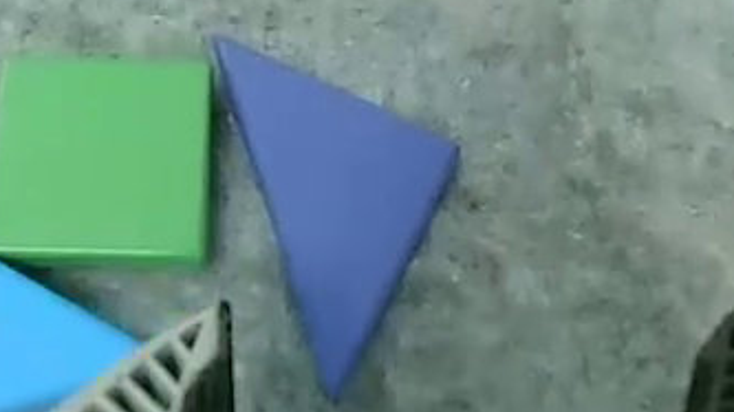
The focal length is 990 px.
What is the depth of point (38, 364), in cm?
14.7
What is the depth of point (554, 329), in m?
0.17
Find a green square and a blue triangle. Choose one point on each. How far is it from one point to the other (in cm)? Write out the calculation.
Green square: at (102, 150), depth ≈ 16.1 cm
Blue triangle: at (351, 177), depth ≈ 16.5 cm
Difference in the image plane ≈ 4.1 cm
Depth difference = 16.5 - 16.1 = 0.4 cm
Straight-line distance = √(difference in the image plane² + depth difference²) = √(4.1² + 0.4²) = 4.1 cm
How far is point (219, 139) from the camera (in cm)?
17.5
